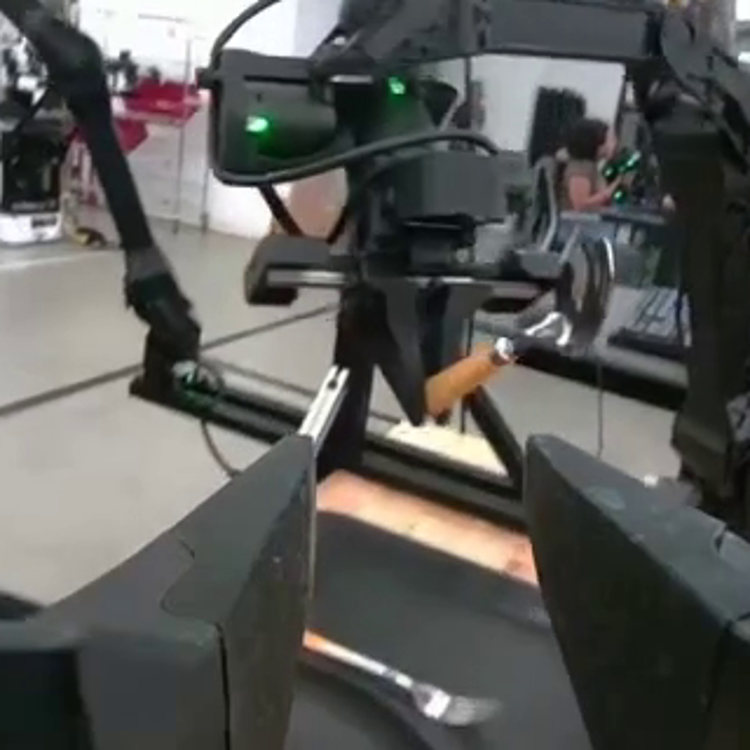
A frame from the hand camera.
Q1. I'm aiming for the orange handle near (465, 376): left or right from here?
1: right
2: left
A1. 1

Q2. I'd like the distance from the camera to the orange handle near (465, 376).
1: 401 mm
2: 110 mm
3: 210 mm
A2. 1

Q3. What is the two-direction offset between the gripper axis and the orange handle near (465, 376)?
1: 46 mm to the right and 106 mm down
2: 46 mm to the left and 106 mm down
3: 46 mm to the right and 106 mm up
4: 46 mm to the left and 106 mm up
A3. 1

